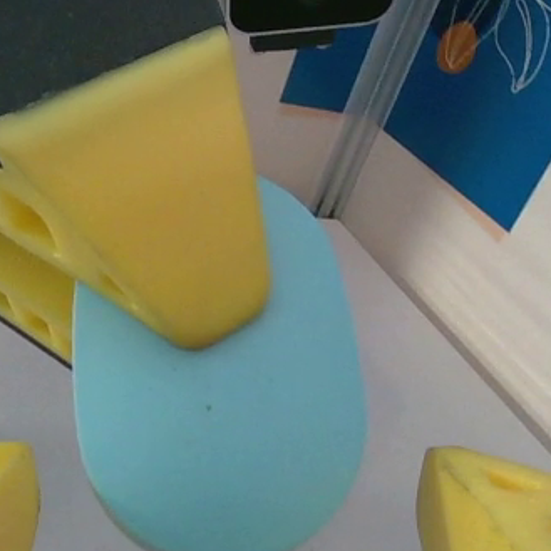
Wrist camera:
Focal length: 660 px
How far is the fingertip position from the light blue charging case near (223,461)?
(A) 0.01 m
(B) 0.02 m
(A) 0.01 m
